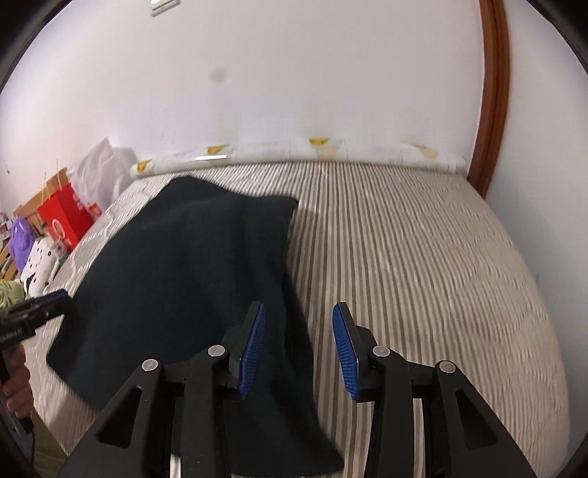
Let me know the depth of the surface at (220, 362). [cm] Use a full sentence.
The camera sees the surface at (220, 362) at a depth of 7.0 centimetres.
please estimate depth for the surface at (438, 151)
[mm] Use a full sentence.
The estimated depth of the surface at (438, 151) from the camera is 428 millimetres.
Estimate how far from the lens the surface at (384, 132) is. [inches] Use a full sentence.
The camera sees the surface at (384, 132) at a depth of 17.5 inches.
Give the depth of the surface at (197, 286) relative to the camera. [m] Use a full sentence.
From where the picture was taken, the surface at (197, 286) is about 0.194 metres away.
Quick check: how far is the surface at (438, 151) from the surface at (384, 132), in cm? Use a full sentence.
Measured point to point, the surface at (438, 151) and the surface at (384, 132) are 14.3 centimetres apart.
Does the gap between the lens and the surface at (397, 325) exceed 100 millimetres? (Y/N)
Y
